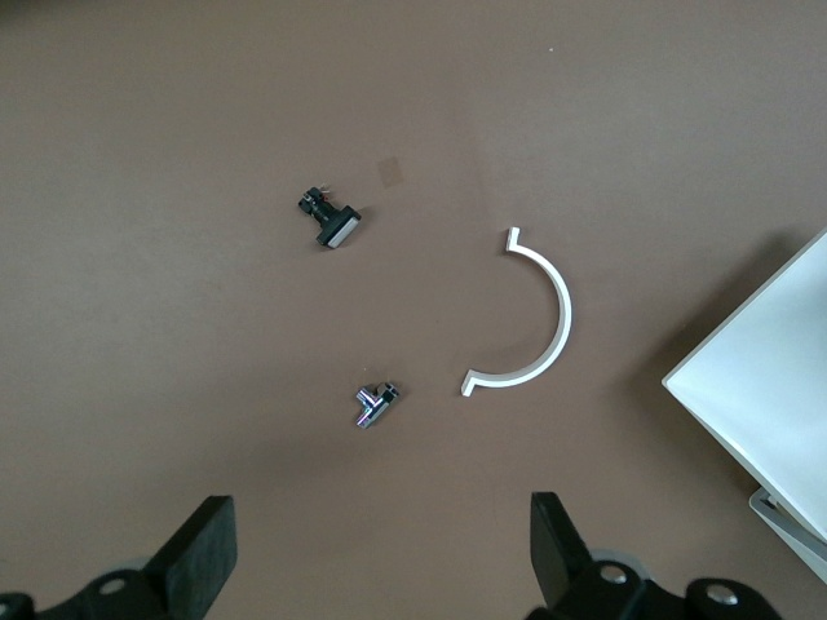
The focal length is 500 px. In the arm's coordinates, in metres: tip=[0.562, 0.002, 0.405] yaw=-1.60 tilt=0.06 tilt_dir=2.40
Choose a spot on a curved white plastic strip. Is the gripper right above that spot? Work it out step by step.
Curved white plastic strip: at (483, 380)
Spot straight below the gripper: (422, 322)
Gap right in the picture ≈ 0.068 m
Gap up in the picture ≈ -0.064 m
Picture right, in the arm's axes = (cos(yaw), sin(yaw)) = (cos(-1.60), sin(-1.60)) = (-0.029, -1.000)
Picture up, in the arm's axes = (-sin(yaw), cos(yaw)) = (1.000, -0.029)
Move = gap right · picture right + gap up · picture up = 0.068 · (-0.029, -1.000) + (-0.064) · (1.000, -0.029) = (-0.066, -0.066) m
Goal = tip + move = (0.562, 0.002) + (-0.066, -0.066) = (0.496, -0.064) m
Distance to move = √((-0.066)² + (-0.066)²) = 0.093 m
Lined up (within 0.02 m)? 0.093 ≥ 0.02, so no
